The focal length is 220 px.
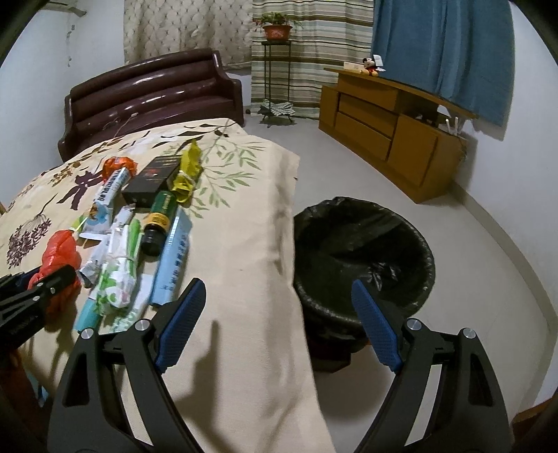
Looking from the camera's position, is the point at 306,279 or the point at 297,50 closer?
the point at 306,279

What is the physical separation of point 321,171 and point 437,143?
0.804 meters

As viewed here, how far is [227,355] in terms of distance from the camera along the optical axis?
0.110 metres

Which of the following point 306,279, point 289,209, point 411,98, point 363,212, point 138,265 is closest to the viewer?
point 138,265

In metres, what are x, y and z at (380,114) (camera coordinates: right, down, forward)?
(0.700, -0.767, 1.230)

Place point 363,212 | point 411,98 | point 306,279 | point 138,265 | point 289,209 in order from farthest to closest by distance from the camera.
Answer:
point 411,98 > point 363,212 > point 306,279 > point 289,209 > point 138,265

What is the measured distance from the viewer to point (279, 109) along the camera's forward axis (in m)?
2.042

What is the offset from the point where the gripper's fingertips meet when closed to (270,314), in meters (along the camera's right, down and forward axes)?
(-0.007, 0.025, 0.009)

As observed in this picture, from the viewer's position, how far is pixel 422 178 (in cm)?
107.9

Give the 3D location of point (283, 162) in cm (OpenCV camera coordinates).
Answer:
(0.6, -9.0, 29.8)

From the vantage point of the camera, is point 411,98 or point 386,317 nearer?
point 386,317

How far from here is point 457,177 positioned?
1.216 meters

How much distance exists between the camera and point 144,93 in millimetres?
1638

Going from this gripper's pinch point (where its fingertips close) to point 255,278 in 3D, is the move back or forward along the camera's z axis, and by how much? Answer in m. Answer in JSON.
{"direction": "forward", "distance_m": 0.023}

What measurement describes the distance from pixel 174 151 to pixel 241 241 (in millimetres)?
234

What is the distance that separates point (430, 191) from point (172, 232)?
151.3cm

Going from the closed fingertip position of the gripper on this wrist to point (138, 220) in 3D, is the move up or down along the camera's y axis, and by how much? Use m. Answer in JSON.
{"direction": "up", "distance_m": 0.041}

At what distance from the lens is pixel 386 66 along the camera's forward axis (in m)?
1.402

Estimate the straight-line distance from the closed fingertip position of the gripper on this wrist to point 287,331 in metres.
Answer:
0.044

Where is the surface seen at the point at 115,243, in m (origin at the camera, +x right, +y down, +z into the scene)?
(-0.132, 0.015, 0.137)

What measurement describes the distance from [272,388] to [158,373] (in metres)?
0.084

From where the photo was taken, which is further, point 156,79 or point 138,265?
point 156,79

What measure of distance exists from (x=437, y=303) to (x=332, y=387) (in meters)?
0.573

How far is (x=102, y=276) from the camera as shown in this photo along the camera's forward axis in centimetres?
11.8

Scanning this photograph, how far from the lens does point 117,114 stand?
58.52 inches

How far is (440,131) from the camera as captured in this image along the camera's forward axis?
2.909 feet

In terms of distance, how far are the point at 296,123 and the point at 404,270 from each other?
7.270 feet
